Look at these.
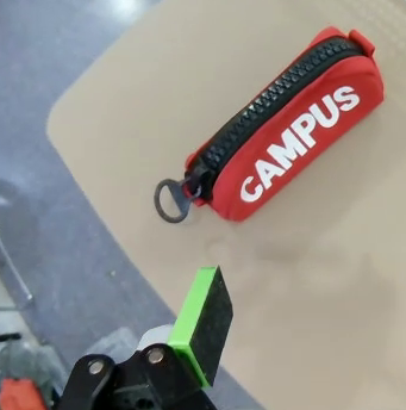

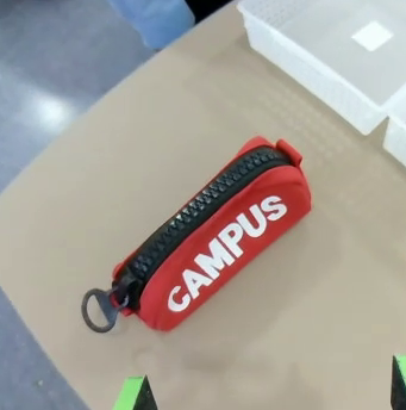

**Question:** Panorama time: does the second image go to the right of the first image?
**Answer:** yes

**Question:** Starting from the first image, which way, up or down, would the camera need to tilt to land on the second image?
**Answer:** up

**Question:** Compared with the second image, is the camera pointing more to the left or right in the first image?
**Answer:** left

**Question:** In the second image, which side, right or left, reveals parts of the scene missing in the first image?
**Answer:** right

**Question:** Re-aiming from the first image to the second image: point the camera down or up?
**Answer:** up

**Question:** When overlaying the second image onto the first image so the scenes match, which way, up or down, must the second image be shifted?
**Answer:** up

